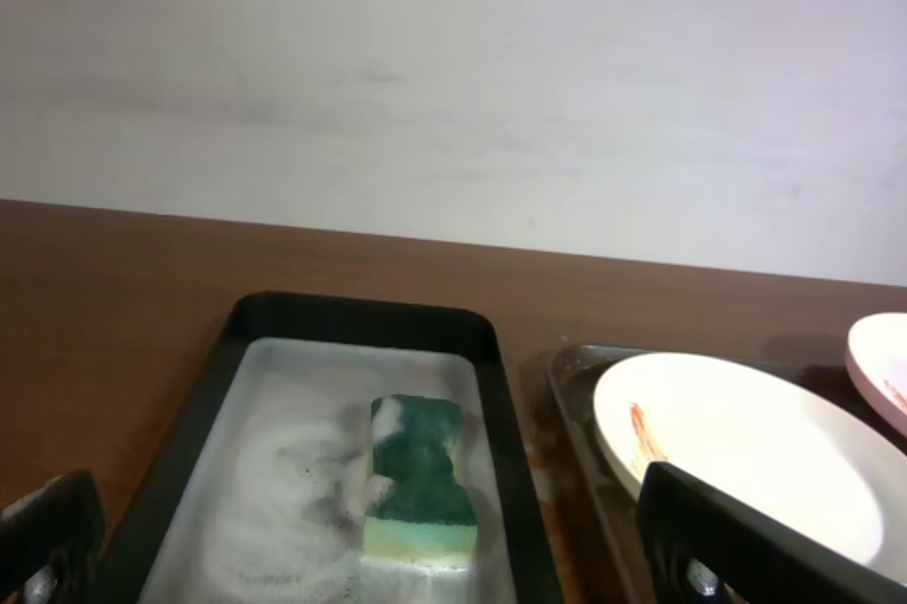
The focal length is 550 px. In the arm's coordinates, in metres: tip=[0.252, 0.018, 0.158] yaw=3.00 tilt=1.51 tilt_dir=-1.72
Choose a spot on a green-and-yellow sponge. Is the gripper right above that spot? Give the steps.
Green-and-yellow sponge: at (422, 475)
Spot straight below the gripper: below the picture
Offset right in the picture ≈ 0.037 m
Offset up in the picture ≈ 0.132 m
Picture right, in the arm's axes = (cos(yaw), sin(yaw)) = (cos(3.00), sin(3.00)) = (-0.990, 0.141)
Picture up, in the arm's axes = (-sin(yaw), cos(yaw)) = (-0.141, -0.990)
Move = offset right × picture right + offset up × picture up = 0.037 × (-0.990, 0.141) + 0.132 × (-0.141, -0.990) = (-0.055, -0.125) m
New position = tip + move = (0.252, 0.018) + (-0.055, -0.125) = (0.197, -0.107) m
Distance to move = √((-0.055)² + (-0.125)²) = 0.137 m
Lined up (within 0.02 m)? 0.137 ≥ 0.02, so no
